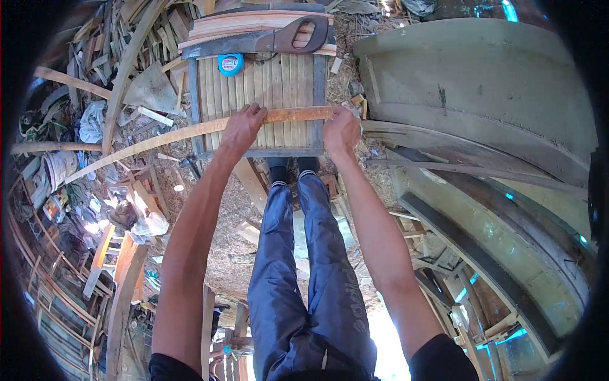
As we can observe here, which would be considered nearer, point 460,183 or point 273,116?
point 273,116

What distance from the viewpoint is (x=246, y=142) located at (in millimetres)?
352

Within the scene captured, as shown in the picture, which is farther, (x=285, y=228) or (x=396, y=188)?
(x=396, y=188)

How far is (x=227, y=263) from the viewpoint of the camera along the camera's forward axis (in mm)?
1311

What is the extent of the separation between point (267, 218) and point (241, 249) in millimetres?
609

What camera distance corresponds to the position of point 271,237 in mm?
637

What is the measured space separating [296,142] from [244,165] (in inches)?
18.81

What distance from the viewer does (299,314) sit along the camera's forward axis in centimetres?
44.7

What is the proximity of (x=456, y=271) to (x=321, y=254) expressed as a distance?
141.2 centimetres

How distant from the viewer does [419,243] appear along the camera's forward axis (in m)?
1.003

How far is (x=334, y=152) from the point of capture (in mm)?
334

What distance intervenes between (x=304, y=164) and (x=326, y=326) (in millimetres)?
609

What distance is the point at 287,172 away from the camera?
2.896 feet

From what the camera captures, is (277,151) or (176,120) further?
(176,120)

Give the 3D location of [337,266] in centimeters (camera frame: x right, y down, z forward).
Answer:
(7.9, 18.4, 48.2)

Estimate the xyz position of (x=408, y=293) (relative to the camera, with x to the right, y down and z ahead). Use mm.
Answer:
(138, 133, 216)

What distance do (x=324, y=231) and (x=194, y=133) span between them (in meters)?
0.457

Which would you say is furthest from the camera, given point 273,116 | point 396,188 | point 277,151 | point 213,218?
point 396,188

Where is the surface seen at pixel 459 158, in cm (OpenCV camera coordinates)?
(46.0, -11.6, 45.0)

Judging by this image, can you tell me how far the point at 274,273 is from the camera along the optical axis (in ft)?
1.741

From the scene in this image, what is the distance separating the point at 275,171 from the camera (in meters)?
0.858

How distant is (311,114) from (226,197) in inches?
29.43

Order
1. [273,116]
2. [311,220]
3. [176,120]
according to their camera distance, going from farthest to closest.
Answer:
1. [176,120]
2. [311,220]
3. [273,116]
